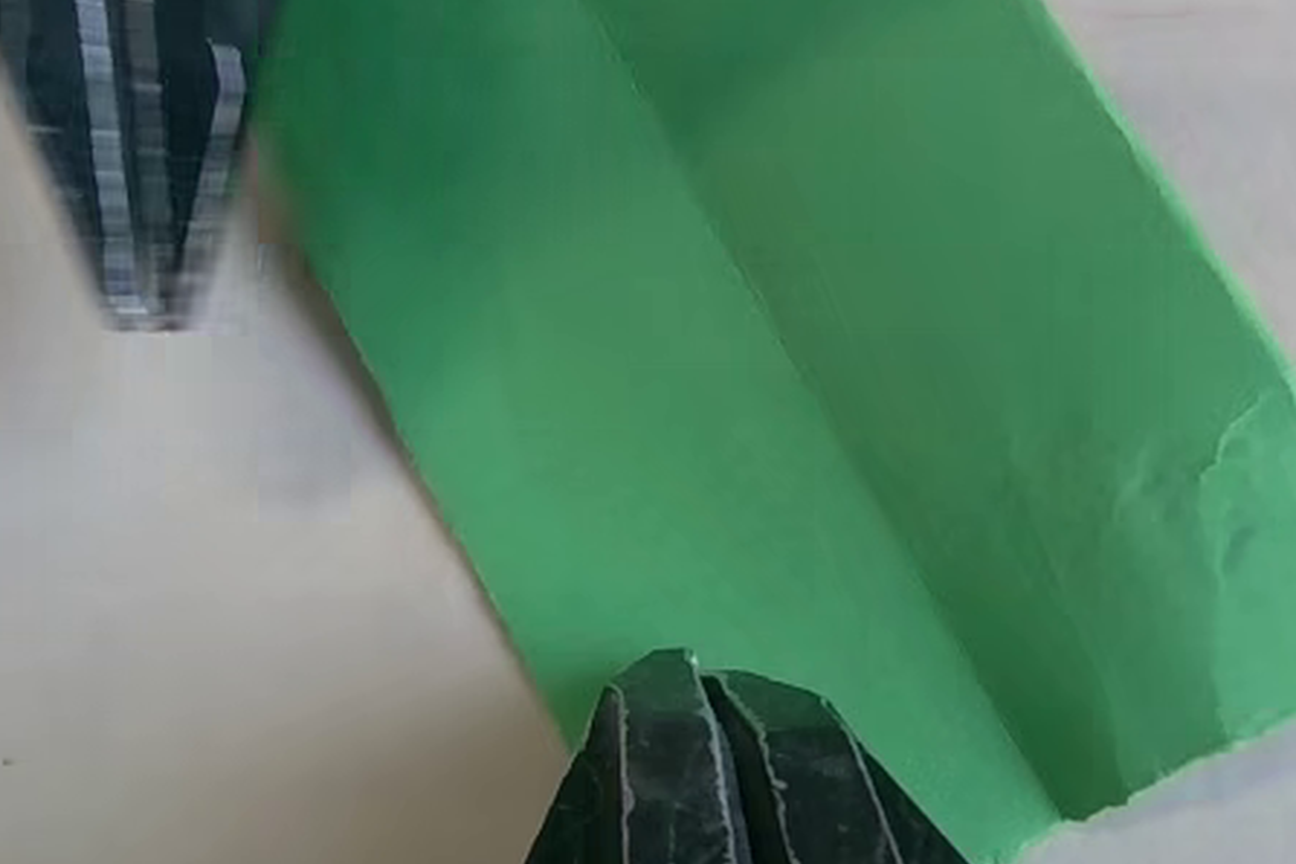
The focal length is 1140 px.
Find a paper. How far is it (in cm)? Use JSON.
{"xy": [798, 343], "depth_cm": 12.5}
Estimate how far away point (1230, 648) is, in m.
0.100
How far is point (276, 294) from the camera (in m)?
0.126
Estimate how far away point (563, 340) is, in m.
0.124
